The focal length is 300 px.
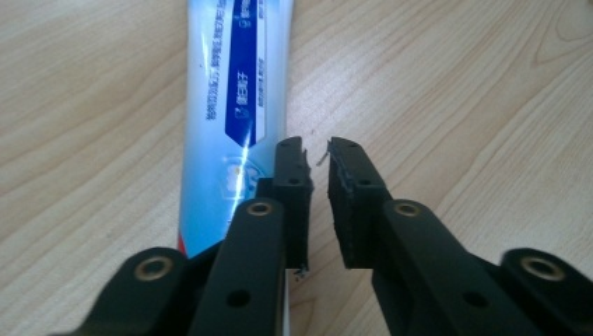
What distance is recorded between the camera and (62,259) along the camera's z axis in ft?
0.385

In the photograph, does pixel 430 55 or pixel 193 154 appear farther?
pixel 430 55

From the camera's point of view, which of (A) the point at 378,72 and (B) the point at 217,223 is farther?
(A) the point at 378,72

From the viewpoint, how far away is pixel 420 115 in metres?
0.152

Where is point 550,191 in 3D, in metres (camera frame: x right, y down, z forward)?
(0.124, 0.012, 0.146)

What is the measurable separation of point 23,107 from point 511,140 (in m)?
0.233

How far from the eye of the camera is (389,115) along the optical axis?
0.150 m

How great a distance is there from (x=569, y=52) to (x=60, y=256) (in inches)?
10.96

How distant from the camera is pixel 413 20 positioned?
171mm

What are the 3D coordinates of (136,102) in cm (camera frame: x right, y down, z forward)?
(-7.4, -3.0, 14.1)

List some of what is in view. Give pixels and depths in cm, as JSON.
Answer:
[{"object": "tube", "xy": [224, 105], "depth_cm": 11.4}]

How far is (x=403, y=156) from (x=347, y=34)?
0.241 feet

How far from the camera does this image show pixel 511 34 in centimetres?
17.5

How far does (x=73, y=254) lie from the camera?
11.8cm

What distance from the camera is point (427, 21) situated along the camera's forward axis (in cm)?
17.2

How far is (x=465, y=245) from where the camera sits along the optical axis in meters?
0.133

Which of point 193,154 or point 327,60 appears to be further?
point 327,60

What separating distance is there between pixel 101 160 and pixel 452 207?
0.158 meters
